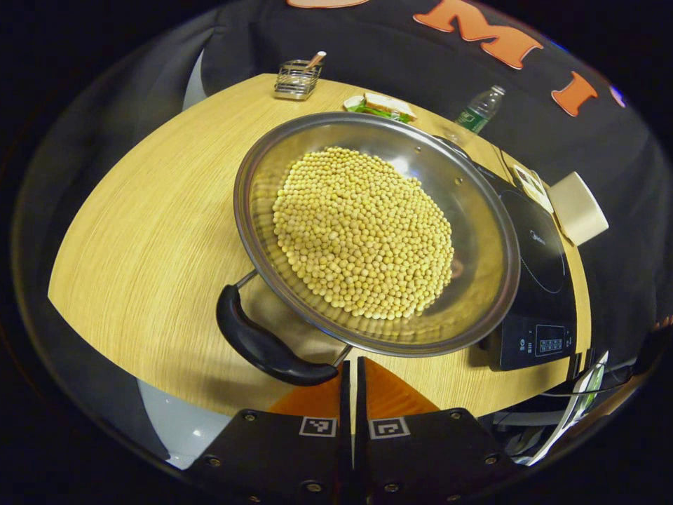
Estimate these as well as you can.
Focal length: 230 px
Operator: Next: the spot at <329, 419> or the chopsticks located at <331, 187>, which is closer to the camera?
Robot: Chopsticks not visible
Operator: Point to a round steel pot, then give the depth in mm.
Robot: <483, 210>, 209mm
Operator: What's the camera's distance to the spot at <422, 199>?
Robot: 233mm
